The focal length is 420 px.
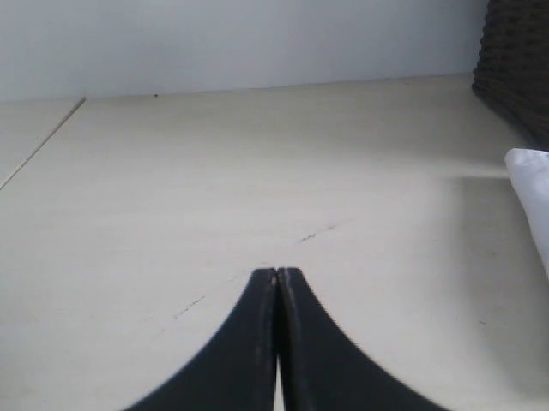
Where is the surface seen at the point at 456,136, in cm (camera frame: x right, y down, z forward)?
(21.7, -5.9, 50.2)

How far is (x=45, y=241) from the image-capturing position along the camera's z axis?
41.3cm

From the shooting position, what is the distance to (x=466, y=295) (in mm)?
317

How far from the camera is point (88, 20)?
63.8 centimetres

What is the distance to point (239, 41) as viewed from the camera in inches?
25.34

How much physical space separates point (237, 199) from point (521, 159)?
0.267m

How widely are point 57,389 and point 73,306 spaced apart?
0.072 meters

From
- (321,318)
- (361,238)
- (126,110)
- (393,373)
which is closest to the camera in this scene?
(321,318)

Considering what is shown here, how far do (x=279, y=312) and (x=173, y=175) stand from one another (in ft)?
1.365

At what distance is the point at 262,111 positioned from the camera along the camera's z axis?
0.608m

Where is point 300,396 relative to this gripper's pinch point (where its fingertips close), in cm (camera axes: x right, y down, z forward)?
(0.2, -0.1, -5.8)

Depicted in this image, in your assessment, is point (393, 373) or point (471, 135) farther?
point (471, 135)

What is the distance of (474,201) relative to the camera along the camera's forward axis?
0.404m

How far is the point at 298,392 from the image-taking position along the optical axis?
6.3cm

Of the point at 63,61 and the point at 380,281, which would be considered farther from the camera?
the point at 63,61

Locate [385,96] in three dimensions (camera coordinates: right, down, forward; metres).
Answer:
(0.163, -0.130, 0.612)

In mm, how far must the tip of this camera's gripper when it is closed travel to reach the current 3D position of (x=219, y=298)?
229

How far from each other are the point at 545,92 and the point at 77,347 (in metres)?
0.493

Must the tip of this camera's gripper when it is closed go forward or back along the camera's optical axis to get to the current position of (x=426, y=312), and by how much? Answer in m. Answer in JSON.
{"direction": "forward", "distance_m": 0.189}

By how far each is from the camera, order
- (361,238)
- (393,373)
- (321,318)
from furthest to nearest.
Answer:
(361,238)
(393,373)
(321,318)

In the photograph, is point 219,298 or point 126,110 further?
point 126,110

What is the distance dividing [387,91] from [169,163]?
1.097 ft

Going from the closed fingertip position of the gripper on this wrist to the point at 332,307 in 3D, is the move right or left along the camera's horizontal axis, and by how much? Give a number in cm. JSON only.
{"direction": "right", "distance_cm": 4.3}

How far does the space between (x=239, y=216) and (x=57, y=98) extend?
1.561 feet

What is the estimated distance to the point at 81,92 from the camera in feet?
2.321

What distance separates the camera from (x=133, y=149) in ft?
1.804

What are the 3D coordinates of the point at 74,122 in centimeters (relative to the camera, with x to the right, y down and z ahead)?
(-29.5, -9.5, 63.2)
